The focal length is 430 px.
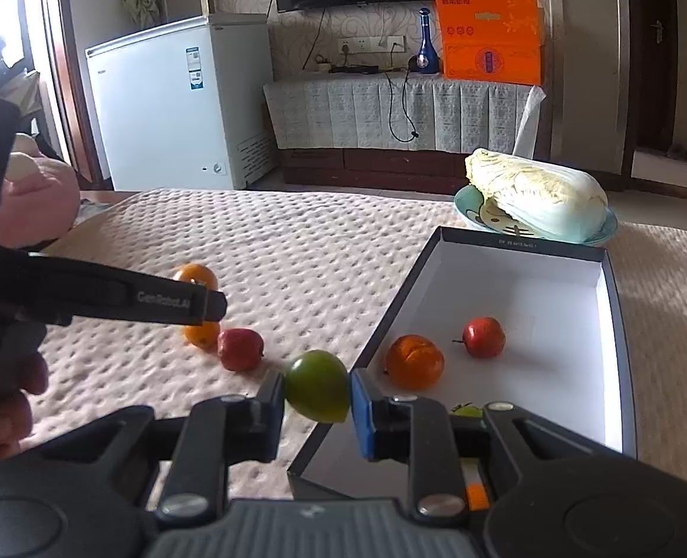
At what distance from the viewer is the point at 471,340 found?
307 millimetres

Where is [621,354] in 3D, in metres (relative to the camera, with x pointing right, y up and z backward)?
(0.192, -0.052, -0.254)

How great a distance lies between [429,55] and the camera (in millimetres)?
1800

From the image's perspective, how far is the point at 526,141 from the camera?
1599 millimetres

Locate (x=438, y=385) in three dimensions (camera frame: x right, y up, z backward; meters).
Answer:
(0.068, -0.074, -0.298)

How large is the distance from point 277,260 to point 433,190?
1.496m

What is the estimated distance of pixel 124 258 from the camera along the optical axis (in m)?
0.509

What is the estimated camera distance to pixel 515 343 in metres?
0.328

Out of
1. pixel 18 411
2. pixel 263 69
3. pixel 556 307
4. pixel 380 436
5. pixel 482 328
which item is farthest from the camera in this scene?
pixel 263 69

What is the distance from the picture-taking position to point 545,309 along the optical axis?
36.0 cm

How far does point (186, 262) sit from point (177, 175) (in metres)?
1.730

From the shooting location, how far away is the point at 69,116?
2.034 meters

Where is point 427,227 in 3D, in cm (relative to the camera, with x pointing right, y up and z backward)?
(10.2, 6.2, -52.2)

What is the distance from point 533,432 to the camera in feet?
0.262

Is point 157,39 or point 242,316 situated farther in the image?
point 157,39

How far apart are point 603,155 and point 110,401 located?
226.3 centimetres

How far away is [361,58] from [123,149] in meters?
1.344

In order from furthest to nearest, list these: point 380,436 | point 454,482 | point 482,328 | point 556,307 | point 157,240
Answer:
point 157,240
point 556,307
point 482,328
point 380,436
point 454,482

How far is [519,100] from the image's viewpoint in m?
1.519

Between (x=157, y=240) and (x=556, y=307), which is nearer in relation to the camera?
(x=556, y=307)

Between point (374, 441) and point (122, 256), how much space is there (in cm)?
51.8

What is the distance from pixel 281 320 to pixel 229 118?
1703 millimetres
